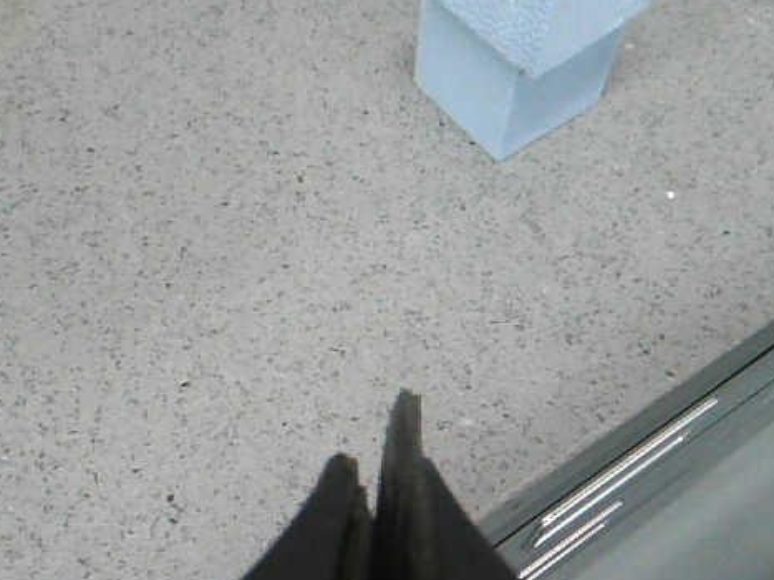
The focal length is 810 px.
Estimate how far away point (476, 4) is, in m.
0.295
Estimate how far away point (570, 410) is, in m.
0.295
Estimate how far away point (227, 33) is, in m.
0.384
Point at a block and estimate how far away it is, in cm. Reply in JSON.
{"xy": [503, 105], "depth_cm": 32.3}
